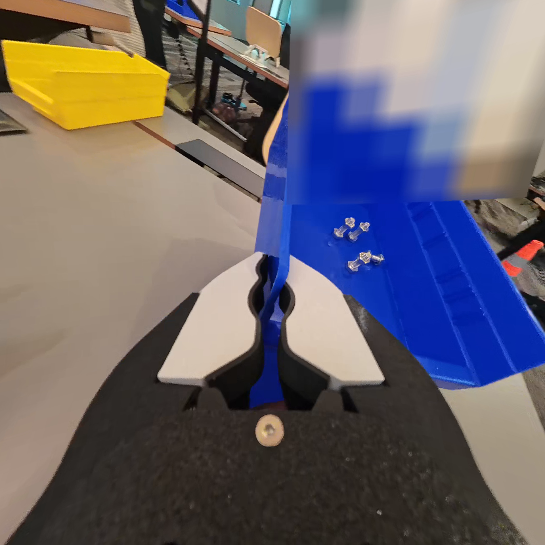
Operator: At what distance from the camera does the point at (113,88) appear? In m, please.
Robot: 0.483
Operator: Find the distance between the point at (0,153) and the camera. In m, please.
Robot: 0.368
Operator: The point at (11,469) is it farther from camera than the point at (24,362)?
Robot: nope
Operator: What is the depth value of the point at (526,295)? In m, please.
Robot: 2.340
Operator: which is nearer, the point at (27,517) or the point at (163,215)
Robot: point at (27,517)
